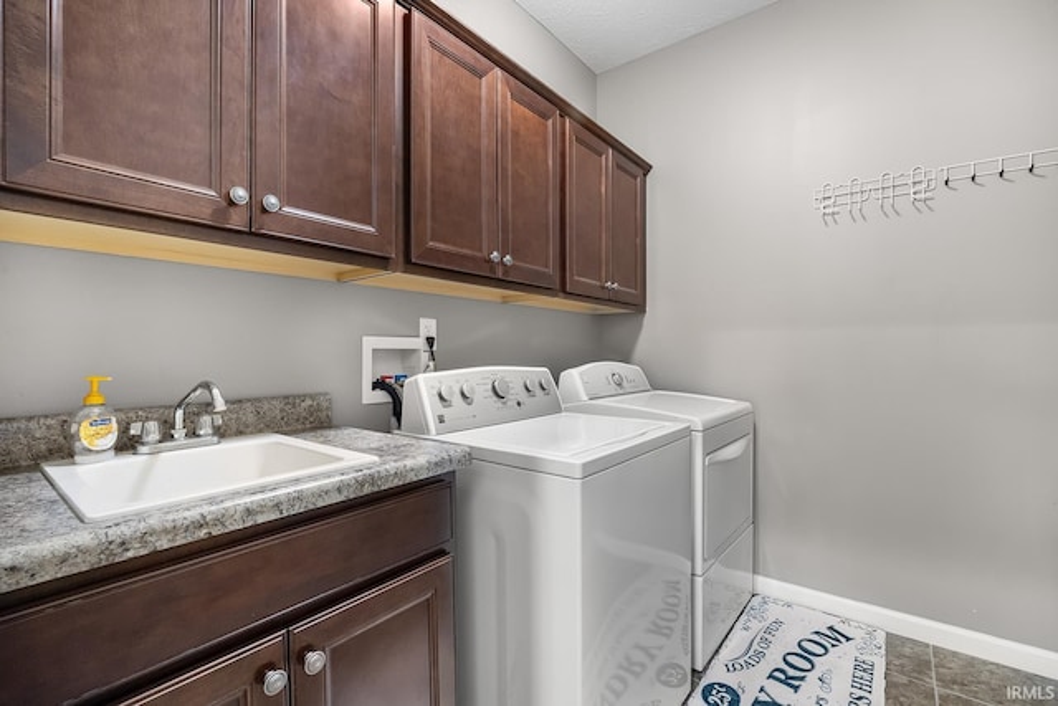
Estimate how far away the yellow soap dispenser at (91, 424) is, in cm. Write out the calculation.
Opposite edges: (93, 375), (93, 462)
Real size ≈ 17.3 cm
Apparent size = 462 - 375 = 87 px
Focal length ≈ 480 px
Depth = focal length * real size / apparent size = 480 * 17.3 / 87 = 95.4 cm
